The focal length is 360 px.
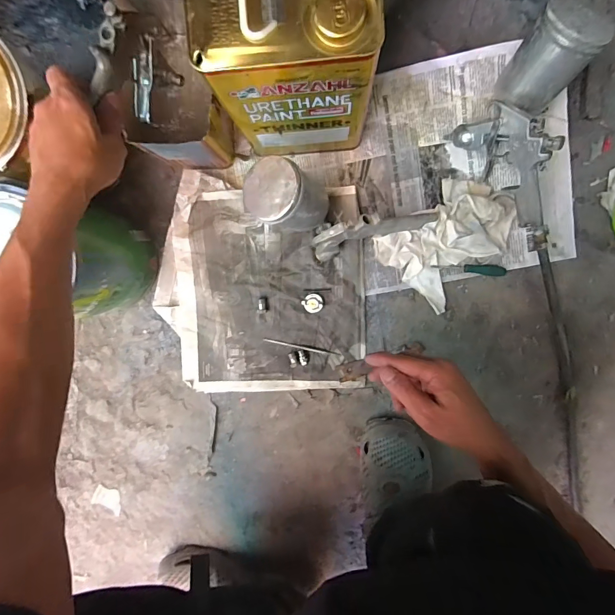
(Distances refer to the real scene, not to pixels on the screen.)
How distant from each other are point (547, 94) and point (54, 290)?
0.59 meters

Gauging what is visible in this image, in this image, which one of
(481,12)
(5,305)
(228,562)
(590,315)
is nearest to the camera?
(5,305)

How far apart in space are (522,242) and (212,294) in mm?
500

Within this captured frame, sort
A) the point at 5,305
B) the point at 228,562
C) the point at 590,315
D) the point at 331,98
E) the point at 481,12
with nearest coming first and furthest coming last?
the point at 5,305 < the point at 331,98 < the point at 481,12 < the point at 590,315 < the point at 228,562

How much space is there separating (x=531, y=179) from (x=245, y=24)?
0.40 m

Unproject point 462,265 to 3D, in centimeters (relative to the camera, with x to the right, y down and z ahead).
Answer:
(24.3, -6.7, 56.4)

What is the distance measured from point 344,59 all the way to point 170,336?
48.4cm

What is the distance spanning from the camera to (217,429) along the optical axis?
0.63 m

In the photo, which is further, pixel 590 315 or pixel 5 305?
pixel 590 315

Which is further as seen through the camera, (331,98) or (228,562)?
(228,562)

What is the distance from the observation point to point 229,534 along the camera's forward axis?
652 mm

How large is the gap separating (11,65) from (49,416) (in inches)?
14.03

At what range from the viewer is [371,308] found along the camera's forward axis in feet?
1.93

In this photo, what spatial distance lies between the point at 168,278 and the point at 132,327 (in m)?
0.12

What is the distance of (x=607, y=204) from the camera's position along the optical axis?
54.9 centimetres

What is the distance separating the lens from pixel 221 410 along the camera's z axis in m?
0.63

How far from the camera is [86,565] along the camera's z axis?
2.226 ft

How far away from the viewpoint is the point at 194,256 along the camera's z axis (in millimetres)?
581

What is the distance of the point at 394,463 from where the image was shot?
0.57 m

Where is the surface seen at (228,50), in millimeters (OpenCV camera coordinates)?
(-68, -221, 309)

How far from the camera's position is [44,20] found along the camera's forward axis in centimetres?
56.9

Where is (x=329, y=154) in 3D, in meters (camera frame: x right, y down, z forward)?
(0.035, -0.239, 0.564)

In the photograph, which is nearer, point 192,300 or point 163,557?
point 192,300
